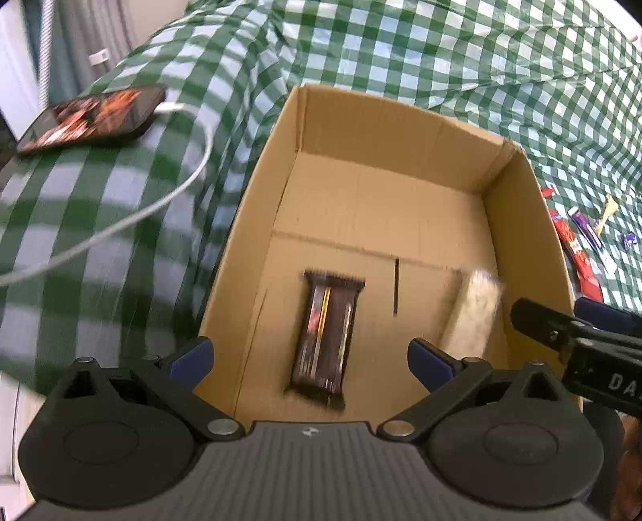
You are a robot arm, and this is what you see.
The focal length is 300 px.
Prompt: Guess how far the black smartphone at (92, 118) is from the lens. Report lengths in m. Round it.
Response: 0.18 m.

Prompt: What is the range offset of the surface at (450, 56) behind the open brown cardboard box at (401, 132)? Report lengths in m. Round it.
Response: 0.12 m.

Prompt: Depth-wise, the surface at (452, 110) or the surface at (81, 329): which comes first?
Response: The surface at (81, 329).

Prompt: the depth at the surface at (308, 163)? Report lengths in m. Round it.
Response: 0.35 m.

